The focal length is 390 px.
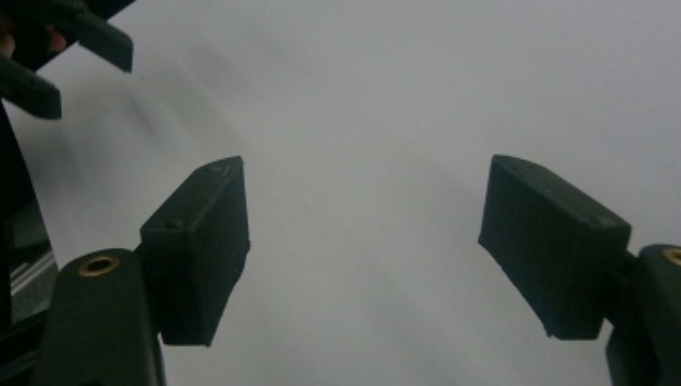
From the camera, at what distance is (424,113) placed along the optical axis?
253 millimetres

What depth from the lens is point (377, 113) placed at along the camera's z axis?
0.869 feet

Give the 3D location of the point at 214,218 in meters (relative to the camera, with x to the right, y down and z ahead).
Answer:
(-0.026, 0.005, 0.082)

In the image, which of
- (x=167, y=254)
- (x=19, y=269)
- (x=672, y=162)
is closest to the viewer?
(x=167, y=254)

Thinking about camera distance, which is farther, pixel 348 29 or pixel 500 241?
pixel 348 29

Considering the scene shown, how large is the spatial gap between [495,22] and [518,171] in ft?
0.737

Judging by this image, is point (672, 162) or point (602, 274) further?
point (672, 162)

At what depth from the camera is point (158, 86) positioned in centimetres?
36.1

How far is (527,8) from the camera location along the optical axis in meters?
0.273

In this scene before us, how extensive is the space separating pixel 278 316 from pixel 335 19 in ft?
0.814

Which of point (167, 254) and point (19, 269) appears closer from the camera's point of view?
point (167, 254)

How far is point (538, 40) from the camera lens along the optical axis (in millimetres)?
256

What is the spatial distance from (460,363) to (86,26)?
0.298m

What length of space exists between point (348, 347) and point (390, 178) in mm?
98

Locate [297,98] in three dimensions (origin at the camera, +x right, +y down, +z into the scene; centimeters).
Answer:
(-3.2, -7.1, 29.6)

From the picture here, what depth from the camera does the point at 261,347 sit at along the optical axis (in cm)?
20.6

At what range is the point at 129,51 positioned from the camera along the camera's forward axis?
263 millimetres

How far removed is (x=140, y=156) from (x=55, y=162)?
10.0 centimetres

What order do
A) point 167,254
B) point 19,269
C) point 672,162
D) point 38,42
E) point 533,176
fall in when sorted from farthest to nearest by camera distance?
point 19,269 > point 38,42 > point 672,162 > point 533,176 > point 167,254

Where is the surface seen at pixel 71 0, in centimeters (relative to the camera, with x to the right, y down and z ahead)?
(-17.6, -12.6, 25.3)

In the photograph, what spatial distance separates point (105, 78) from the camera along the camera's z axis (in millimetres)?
399

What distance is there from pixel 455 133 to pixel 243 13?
0.258 m

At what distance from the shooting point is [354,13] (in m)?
0.330
